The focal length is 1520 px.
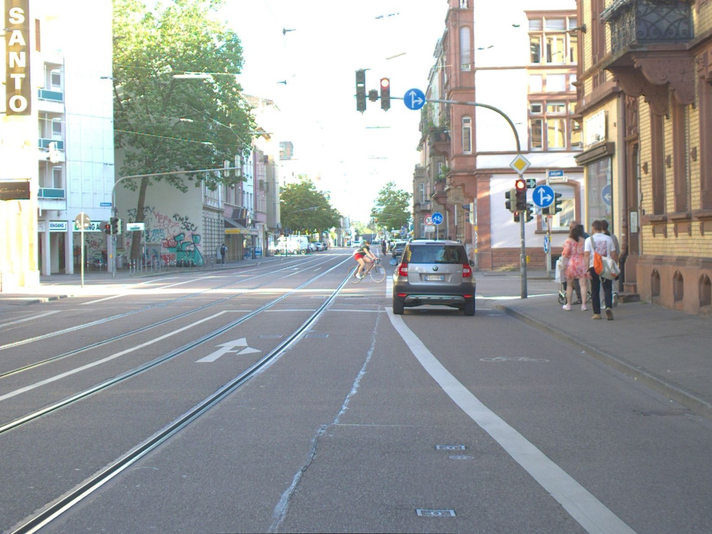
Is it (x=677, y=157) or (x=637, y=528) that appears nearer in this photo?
(x=637, y=528)

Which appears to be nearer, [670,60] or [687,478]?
[687,478]

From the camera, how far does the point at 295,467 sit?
36.5ft

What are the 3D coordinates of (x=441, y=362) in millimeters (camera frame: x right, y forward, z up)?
(1089, 19524, -1214)

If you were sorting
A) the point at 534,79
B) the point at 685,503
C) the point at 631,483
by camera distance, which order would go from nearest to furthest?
the point at 685,503 < the point at 631,483 < the point at 534,79

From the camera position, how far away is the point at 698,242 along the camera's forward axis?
90.2 ft

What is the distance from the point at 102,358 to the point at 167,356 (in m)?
0.98

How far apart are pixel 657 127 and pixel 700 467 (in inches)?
822

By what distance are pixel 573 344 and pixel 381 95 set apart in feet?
62.3

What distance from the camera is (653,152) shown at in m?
31.5

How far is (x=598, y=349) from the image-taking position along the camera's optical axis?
69.8ft

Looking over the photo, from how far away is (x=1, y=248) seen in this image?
4934 centimetres

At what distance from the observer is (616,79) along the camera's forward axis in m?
35.1

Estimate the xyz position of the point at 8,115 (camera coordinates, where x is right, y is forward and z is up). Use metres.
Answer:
(-11.29, 49.31, 4.89)

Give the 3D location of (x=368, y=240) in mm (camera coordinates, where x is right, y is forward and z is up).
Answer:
(462, 57198, 1010)

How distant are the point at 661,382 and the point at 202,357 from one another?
7112 millimetres

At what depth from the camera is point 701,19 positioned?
26.0m

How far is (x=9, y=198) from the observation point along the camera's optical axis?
163 ft

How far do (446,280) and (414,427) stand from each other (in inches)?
763

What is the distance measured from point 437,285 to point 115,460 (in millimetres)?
21334

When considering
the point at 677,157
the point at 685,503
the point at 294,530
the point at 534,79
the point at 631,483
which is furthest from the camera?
the point at 534,79

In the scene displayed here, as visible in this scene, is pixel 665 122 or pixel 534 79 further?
pixel 534 79

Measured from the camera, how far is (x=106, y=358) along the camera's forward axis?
70.3 ft
